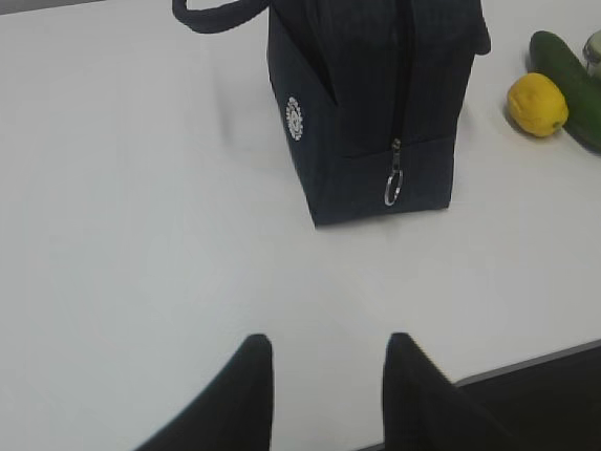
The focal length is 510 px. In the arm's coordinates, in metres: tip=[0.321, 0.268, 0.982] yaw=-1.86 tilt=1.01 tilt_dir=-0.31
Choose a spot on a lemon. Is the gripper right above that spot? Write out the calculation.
Lemon: pixel (537, 103)
Spot straight below the gripper: below the image
Offset right in the image ≈ 0.199 m
Offset up in the image ≈ 0.339 m
Image right, in the arm's axes = (cos(yaw), sin(yaw)) = (cos(-1.86), sin(-1.86)) = (-0.285, -0.958)
Image up, in the arm's axes = (-sin(yaw), cos(yaw)) = (0.958, -0.285)
Move = offset right × image right + offset up × image up = 0.199 × (-0.285, -0.958) + 0.339 × (0.958, -0.285) = (0.268, -0.287) m
New position = tip + move = (0.321, 0.268) + (0.268, -0.287) = (0.589, -0.019) m
Length of the move = √(0.268² + (-0.287)²) = 0.393 m
Lined up (within 0.02 m)? 0.393 ≥ 0.02, so no
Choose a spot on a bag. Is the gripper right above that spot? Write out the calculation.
Bag: pixel (370, 104)
Spot straight below the gripper: below the image
Offset right in the image ≈ 0.031 m
Offset up in the image ≈ 0.219 m
Image right, in the arm's axes = (cos(yaw), sin(yaw)) = (cos(-1.86), sin(-1.86)) = (-0.285, -0.958)
Image up, in the arm's axes = (-sin(yaw), cos(yaw)) = (0.958, -0.285)
Move = offset right × image right + offset up × image up = 0.031 × (-0.285, -0.958) + 0.219 × (0.958, -0.285) = (0.201, -0.092) m
New position = tip + move = (0.321, 0.268) + (0.201, -0.092) = (0.522, 0.176) m
Length of the move = √(0.201² + (-0.092)²) = 0.221 m
Lined up (within 0.02 m)? 0.221 ≥ 0.02, so no
